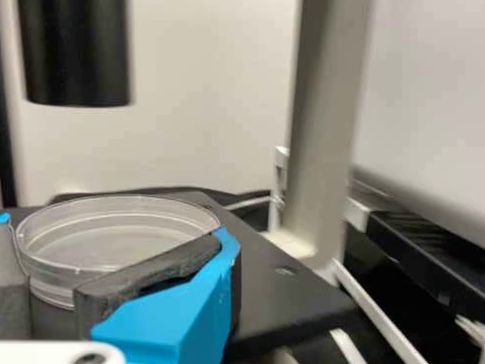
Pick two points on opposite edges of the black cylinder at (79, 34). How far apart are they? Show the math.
Real size ≈ 3.7 cm
Edge pixels: (22, 37), (126, 33)
Size in the image = √((126 − 22)² + (37 − 33)²) = 104 px
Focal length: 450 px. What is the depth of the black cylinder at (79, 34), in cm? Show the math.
Distance = focal length × real size ÷ size in the image = 450 × 3.7 ÷ 104 = 16.0 cm
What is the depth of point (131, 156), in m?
0.821
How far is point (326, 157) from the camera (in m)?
0.238
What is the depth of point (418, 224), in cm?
34.2
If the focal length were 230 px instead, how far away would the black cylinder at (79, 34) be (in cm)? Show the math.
Distance = focal length × real size ÷ size in the image = 230 × 3.7 ÷ 104 = 8.2 cm
